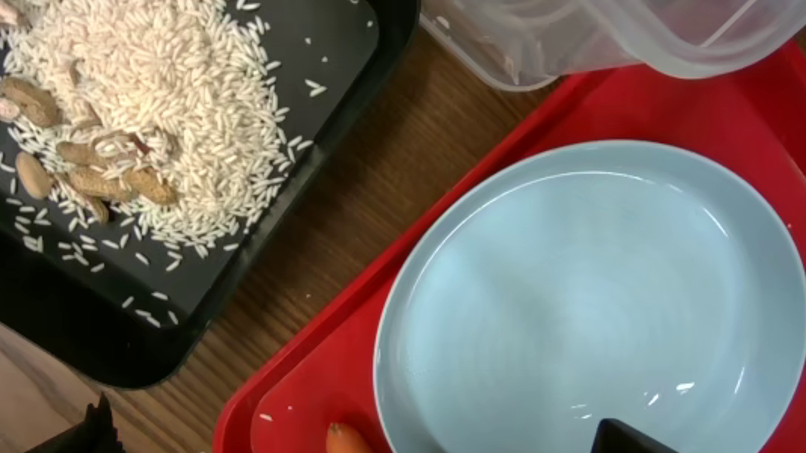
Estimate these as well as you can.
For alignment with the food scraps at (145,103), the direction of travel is left.
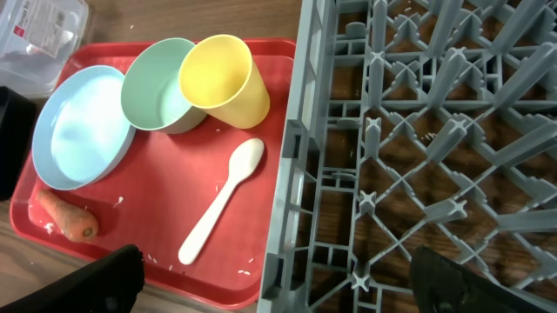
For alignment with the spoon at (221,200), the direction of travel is left.
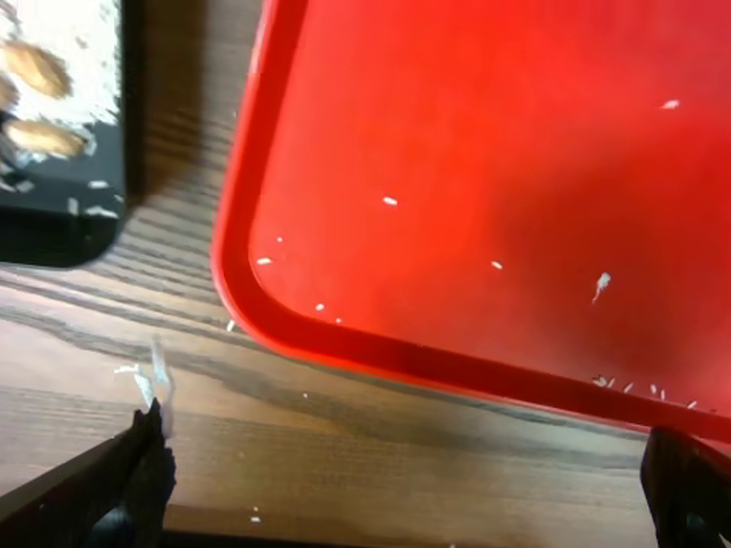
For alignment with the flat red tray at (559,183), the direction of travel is right.
